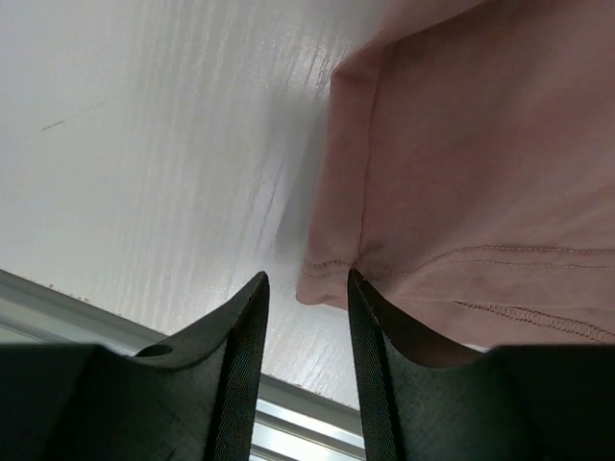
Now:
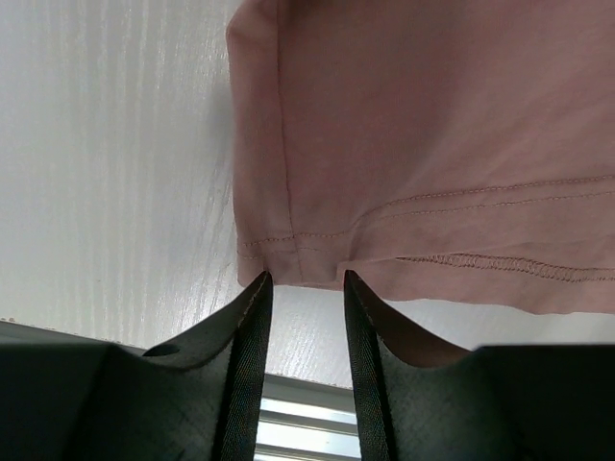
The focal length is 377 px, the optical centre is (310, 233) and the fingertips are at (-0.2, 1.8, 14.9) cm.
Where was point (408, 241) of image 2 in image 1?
[469, 287]
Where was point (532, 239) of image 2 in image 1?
[598, 305]
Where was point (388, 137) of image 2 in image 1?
[468, 187]
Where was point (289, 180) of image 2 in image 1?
[365, 214]
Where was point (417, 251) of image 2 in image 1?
[476, 298]
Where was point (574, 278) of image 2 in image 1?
out of view
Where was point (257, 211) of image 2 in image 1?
[329, 237]
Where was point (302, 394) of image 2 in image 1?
[317, 409]
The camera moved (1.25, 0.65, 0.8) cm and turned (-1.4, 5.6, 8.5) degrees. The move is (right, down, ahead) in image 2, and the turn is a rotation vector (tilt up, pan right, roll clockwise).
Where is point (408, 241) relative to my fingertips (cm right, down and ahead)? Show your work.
Same point in image 1: (469, 287)
Lens distortion: small
Without the rotation = (469, 287) rotated by (1.4, -5.6, -8.5) degrees = (432, 255)
Parallax in x = 432 - 408 = 24 px
Pixels from centre = 432 - 310 = 122 px
Depth = (focal length · move right - pixels from centre · move ahead) / parallax = (377 · 1.25 - 122 · 0.8) / 24 = (471.25 - 97.6) / 24 = 373.65 / 24 = 15.6 cm
Right of the camera = (x - centre x) · depth / focal length = (408 - 310) · 15.6 / 377 = 4.1 cm
Down from the camera = (y - centre y) · depth / focal length = (241 - 233) · 15.6 / 377 = 0.3 cm
Offset = (right, down, depth) - fingertips = (4.1, 0.3, 15.6) - (-0.2, 1.8, 14.9) = (4.3, -1.5, 0.7) cm
Between the fingers? maybe
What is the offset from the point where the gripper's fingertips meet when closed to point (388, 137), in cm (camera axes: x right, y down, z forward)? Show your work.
Same point in image 1: (468, 187)
Lens distortion: small
Without the rotation = (468, 187) rotated by (1.4, -5.6, -8.5) degrees = (418, 160)
Parallax in x = 418 - 388 = 30 px
Pixels from centre = 418 - 310 = 108 px
Depth = (focal length · move right - pixels from centre · move ahead) / parallax = (377 · 1.25 - 108 · 0.8) / 30 = (471.25 - 86.4) / 30 = 384.85 / 30 = 12.8 cm
Right of the camera = (x - centre x) · depth / focal length = (388 - 310) · 12.8 / 377 = 2.6 cm
Down from the camera = (y - centre y) · depth / focal length = (137 - 233) · 12.8 / 377 = -3.3 cm
Offset = (right, down, depth) - fingertips = (2.6, -3.3, 12.8) - (-0.2, 1.8, 14.9) = (2.8, -5.1, -2.1) cm
Between the fingers? no
